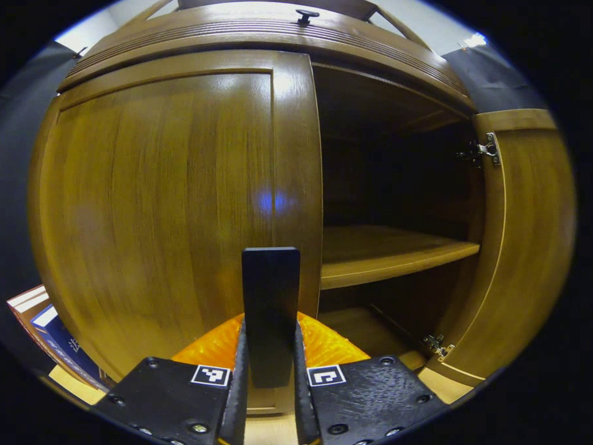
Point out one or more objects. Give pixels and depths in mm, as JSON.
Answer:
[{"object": "dark vertical handle", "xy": [269, 298], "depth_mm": 102}]

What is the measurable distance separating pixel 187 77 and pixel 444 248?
332 mm

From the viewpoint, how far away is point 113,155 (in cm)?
9.5

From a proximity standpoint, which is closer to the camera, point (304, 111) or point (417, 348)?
point (304, 111)

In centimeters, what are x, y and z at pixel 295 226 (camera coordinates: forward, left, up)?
(13.0, 0.1, -0.3)

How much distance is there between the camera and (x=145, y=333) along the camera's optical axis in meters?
0.12

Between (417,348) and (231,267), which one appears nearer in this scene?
(231,267)

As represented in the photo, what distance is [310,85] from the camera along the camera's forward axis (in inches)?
4.64

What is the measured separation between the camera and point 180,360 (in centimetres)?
6.5

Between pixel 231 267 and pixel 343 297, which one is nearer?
pixel 231 267

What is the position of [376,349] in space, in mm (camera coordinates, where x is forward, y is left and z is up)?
(348, -180, -306)

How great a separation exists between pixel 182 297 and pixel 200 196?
8.2 centimetres

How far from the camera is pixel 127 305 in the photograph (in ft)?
0.37

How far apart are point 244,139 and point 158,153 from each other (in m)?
0.06

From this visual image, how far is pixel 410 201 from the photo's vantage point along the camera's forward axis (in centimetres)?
37.1

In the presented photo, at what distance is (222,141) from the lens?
0.11m

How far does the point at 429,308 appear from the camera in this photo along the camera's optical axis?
0.30m

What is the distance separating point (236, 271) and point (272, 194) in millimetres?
60
